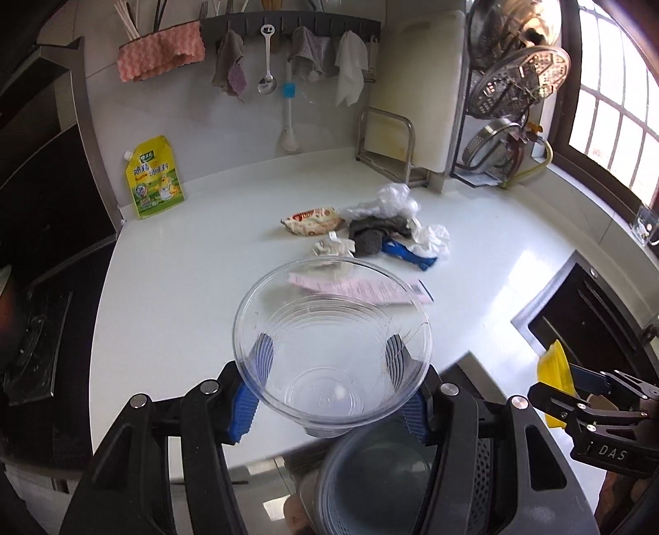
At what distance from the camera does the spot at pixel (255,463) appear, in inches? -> 7in
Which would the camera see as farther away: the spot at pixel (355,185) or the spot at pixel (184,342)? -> the spot at pixel (355,185)
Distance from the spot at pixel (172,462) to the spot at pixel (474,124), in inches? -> 30in
